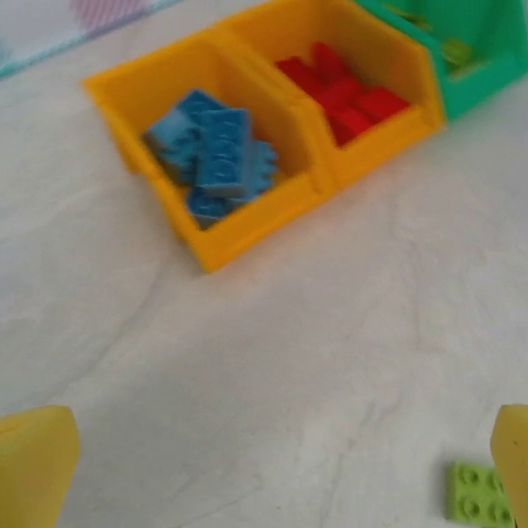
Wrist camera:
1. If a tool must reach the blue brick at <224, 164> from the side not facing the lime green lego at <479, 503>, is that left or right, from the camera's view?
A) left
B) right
A
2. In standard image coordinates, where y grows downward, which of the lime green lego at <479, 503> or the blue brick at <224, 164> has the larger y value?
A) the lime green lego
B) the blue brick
A
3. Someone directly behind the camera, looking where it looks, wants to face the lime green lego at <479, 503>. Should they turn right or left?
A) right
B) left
A
